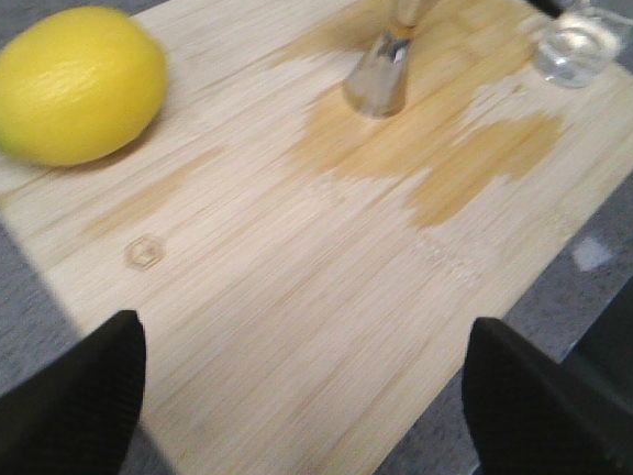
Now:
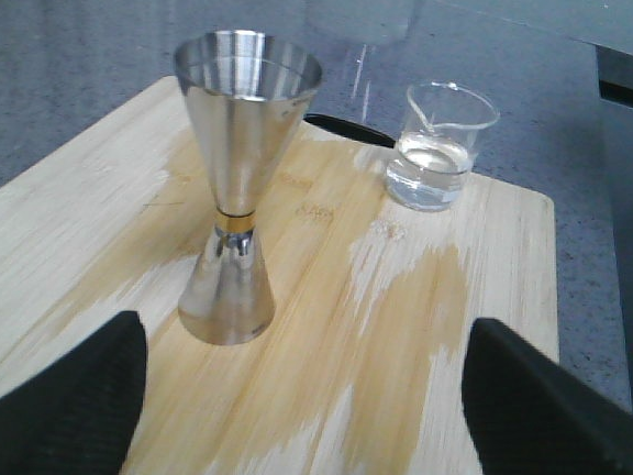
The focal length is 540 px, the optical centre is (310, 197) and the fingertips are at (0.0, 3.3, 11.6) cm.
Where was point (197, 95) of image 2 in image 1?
out of view
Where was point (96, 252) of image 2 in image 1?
[307, 26]
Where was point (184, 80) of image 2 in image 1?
out of view
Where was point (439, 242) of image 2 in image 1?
[552, 109]
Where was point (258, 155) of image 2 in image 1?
out of view
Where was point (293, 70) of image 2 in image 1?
out of view
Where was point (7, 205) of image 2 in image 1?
out of view
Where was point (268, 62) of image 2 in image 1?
out of view
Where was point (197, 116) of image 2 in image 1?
out of view
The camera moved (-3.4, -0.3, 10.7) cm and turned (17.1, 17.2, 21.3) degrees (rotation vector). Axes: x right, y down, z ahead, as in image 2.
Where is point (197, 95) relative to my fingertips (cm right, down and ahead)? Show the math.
Match in image 1: out of view, so can't triangulate
Estimated depth ~ 15.6 cm
Right of the camera = (x - centre x) * depth / focal length = (197 - 310) * 15.6 / 540 = -3.3 cm
Down from the camera = (y - centre y) * depth / focal length = (95 - 197) * 15.6 / 540 = -2.9 cm
From the fingertips = (right, down, depth) - fingertips = (-3.3, -2.9, 15.6) - (0.0, 3.3, 11.6) = (-3.3, -6.2, 4.0) cm
Between the fingers? no
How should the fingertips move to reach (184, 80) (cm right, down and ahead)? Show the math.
Match in image 1: out of view, so can't triangulate
Estimated depth ~ 15.7 cm
Right of the camera = (x - centre x) * depth / focal length = (184 - 310) * 15.7 / 540 = -3.7 cm
Down from the camera = (y - centre y) * depth / focal length = (80 - 197) * 15.7 / 540 = -3.4 cm
From the fingertips = (right, down, depth) - fingertips = (-3.7, -3.4, 15.7) - (0.0, 3.3, 11.6) = (-3.7, -6.7, 4.1) cm
Between the fingers? no
